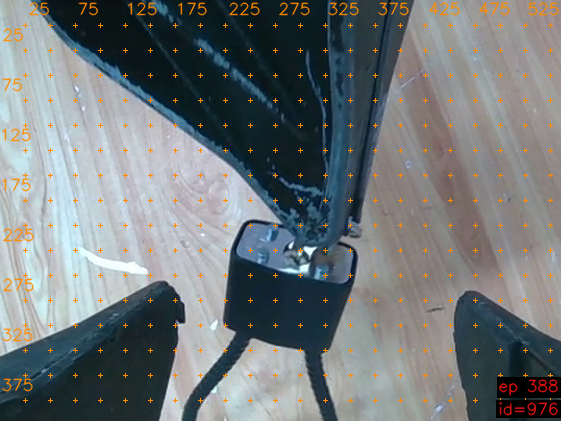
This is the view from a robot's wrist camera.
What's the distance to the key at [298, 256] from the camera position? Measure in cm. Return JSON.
{"answer_cm": 13.8}
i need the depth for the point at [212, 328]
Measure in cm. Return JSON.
{"answer_cm": 24.8}
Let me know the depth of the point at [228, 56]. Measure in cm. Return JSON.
{"answer_cm": 10.1}
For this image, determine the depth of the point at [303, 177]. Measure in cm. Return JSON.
{"answer_cm": 12.0}
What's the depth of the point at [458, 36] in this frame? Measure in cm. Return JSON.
{"answer_cm": 24.6}
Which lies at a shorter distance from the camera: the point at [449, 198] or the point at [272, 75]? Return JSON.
{"answer": "point at [272, 75]"}
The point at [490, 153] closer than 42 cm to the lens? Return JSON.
{"answer": true}
